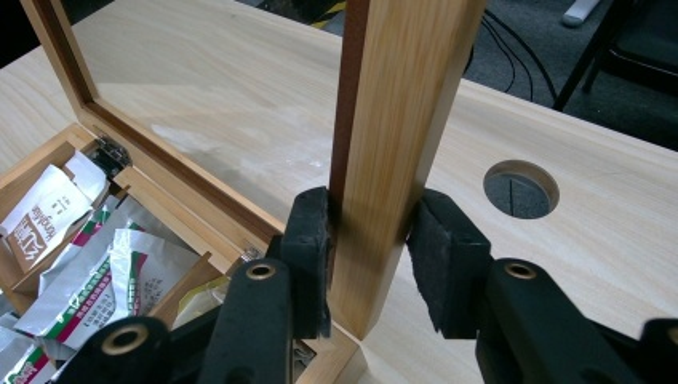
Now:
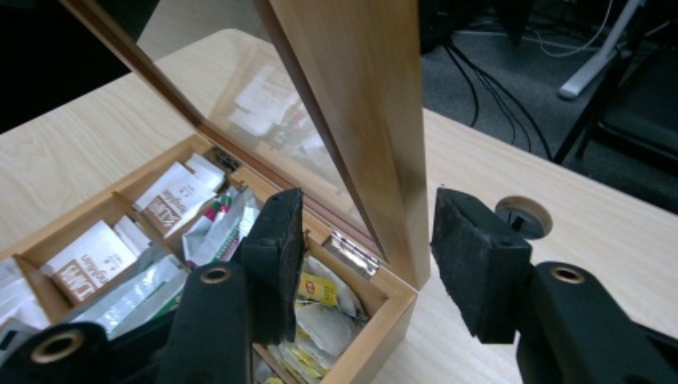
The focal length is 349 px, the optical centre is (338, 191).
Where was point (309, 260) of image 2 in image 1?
[211, 294]
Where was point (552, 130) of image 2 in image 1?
[556, 64]
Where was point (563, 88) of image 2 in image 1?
[568, 14]
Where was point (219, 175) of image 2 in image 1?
[102, 178]
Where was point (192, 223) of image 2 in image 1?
[55, 254]
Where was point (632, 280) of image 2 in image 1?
[668, 264]
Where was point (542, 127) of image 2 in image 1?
[545, 61]
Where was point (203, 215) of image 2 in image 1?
[71, 241]
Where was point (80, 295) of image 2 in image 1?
out of view
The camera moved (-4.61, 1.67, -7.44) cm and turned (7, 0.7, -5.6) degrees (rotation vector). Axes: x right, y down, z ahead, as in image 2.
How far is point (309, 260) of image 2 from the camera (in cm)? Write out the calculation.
Same point in image 1: (211, 294)
Lens distortion: small
Corrected for the turn = (211, 294) rotated by (-7, -0.7, 5.6) degrees = (188, 329)
Parallax in x = 188 - 309 = -121 px
Pixels from centre = 188 - 338 = -150 px
Depth = (focal length * move right - pixels from centre * move ahead) / parallax = (349 * (-4.61) - (-150) * (-7.44)) / (-121) = (-1608.89 - 1116) / (-121) = -2724.89 / (-121) = 22.5 cm
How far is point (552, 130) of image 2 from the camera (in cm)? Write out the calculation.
Same point in image 1: (556, 64)
Lens distortion: small
Corrected for the turn = (556, 64) rotated by (-7, -0.7, 5.6) degrees = (552, 132)
Parallax in y = 132 - 130 = 2 px, too small to triangulate
Depth: about 132.1 cm
